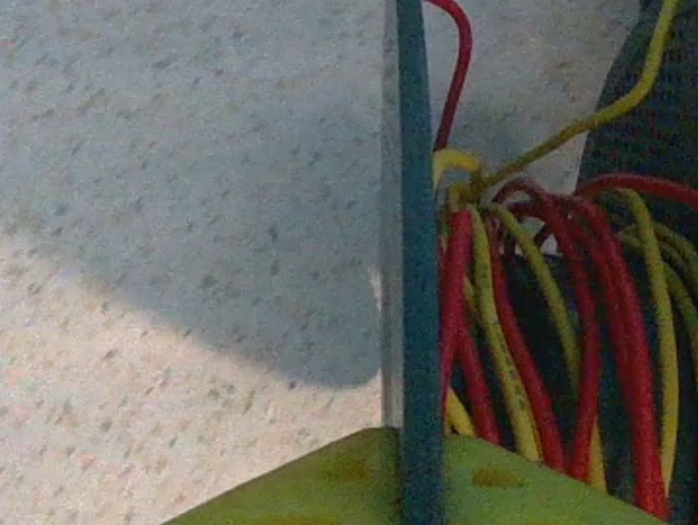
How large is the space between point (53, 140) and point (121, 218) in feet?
0.108

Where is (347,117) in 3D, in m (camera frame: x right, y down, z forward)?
(0.000, -0.049, 0.256)

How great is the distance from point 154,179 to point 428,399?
0.657ft

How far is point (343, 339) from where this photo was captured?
10.38 inches

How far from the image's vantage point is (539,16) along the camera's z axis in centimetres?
25.9

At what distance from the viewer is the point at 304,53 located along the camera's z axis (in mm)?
254

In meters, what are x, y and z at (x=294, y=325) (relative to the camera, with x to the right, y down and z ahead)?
(-0.018, 0.021, 0.262)

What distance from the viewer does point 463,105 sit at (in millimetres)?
260

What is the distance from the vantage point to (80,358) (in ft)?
0.843

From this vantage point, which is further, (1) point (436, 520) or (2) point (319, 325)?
(2) point (319, 325)

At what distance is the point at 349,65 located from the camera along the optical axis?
0.255 m

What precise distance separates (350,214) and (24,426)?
0.413ft

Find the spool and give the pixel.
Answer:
(409,224)

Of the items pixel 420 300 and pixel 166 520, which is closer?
pixel 420 300

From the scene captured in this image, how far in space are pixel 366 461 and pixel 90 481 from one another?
0.203m

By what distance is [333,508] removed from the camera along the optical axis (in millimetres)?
75

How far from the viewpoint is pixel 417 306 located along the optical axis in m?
0.073

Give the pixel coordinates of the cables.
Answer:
(570, 319)

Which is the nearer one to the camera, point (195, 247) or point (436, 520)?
point (436, 520)
